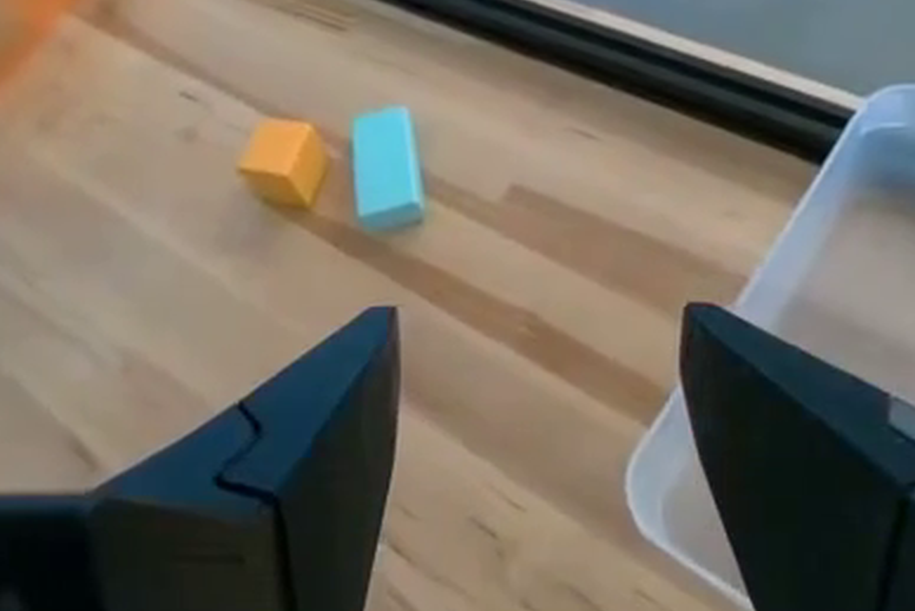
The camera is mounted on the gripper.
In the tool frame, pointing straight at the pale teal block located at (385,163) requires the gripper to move down.
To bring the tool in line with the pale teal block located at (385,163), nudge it left.
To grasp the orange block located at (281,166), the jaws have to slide left.
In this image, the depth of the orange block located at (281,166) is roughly 36.4 centimetres.
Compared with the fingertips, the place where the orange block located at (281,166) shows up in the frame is higher.
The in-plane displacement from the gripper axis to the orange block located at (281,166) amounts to 10.3 centimetres left and 5.4 centimetres down.
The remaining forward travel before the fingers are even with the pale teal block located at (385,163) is 25.8 centimetres.
